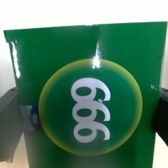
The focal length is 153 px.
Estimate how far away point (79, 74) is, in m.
0.073
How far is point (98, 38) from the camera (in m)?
0.068
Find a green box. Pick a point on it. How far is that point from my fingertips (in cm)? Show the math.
Where the fingertips would meet: pixel (85, 92), depth ≈ 11.2 cm
Green box: pixel (86, 70), depth ≈ 7.2 cm
Forward = object depth − fingertip depth = 7.2 − 11.2 = -4.0 cm
Right of the fingertips ≈ -0.3 cm
Down from the fingertips ≈ -1.3 cm
Total distance = √(forward² + right² + down²) = √((-4.0)² + (-0.3)² + (-1.3)²) = 4.2 cm
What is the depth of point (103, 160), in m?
0.085
